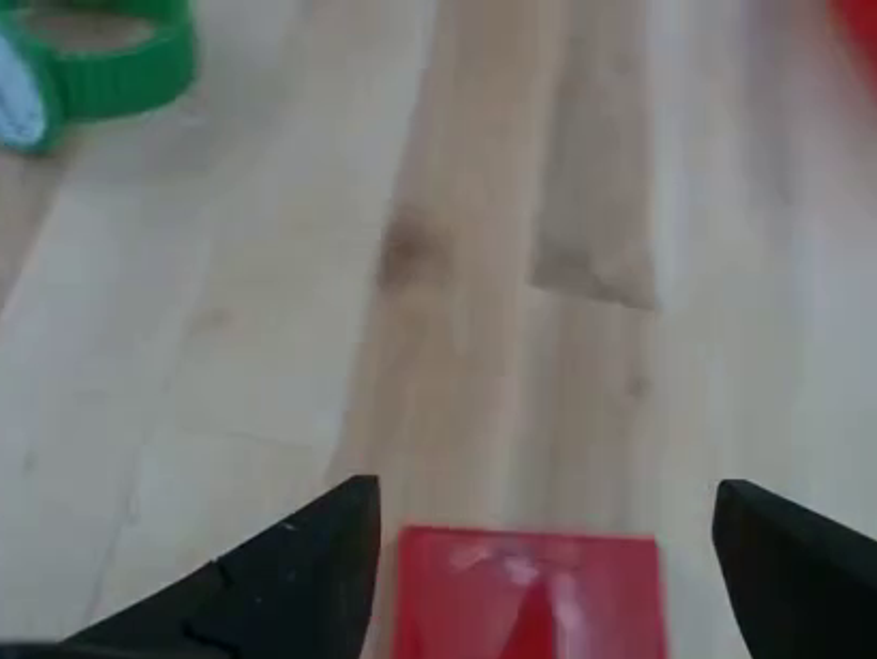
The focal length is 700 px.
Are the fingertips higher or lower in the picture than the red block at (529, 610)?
Higher.
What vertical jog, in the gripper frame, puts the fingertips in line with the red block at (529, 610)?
Down 0.045 metres.
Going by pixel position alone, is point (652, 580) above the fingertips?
No.
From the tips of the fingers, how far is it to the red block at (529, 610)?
0.054 metres.
